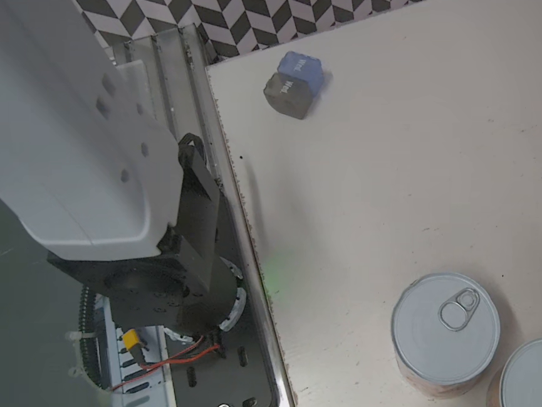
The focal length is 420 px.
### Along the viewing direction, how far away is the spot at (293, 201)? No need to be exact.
41cm.

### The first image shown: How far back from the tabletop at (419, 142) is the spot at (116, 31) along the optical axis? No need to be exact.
16cm.

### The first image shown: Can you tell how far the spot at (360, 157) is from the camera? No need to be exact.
41cm.

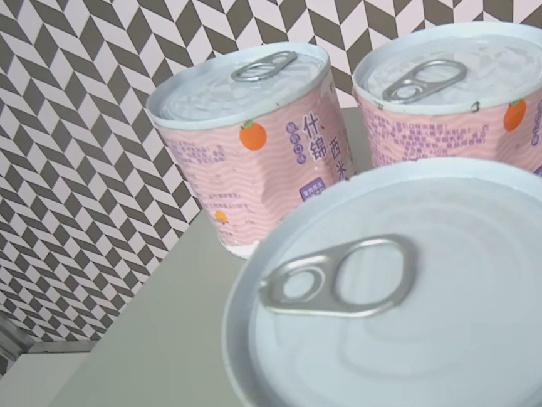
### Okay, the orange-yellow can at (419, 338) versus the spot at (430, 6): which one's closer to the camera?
The orange-yellow can at (419, 338).

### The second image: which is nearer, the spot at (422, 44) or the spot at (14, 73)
The spot at (422, 44).

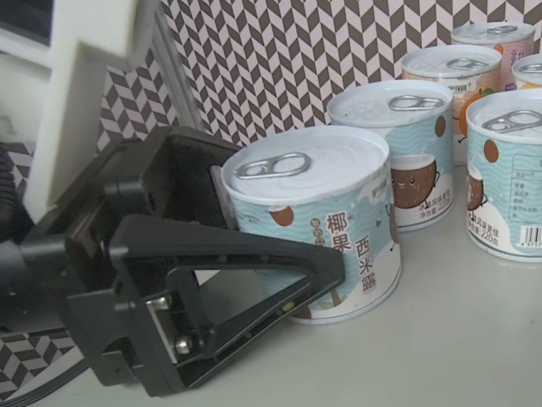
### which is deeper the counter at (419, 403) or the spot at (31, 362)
The spot at (31, 362).

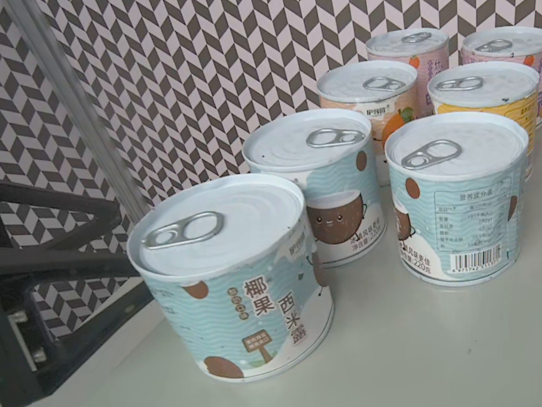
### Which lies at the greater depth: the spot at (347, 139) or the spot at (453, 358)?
The spot at (347, 139).

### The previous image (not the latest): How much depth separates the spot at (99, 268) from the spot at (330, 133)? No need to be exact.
5cm.

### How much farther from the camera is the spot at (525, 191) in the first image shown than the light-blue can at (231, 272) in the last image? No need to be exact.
17cm.

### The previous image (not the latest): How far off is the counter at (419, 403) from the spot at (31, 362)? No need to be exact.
86cm.

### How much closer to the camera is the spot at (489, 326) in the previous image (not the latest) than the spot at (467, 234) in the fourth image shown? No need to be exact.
3cm.

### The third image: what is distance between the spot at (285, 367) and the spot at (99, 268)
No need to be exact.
8cm.

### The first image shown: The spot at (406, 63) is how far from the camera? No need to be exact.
46cm.

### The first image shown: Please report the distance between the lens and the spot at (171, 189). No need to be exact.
25cm.

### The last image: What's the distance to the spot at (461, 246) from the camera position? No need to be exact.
20cm.

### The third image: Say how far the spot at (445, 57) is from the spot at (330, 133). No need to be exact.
15cm.

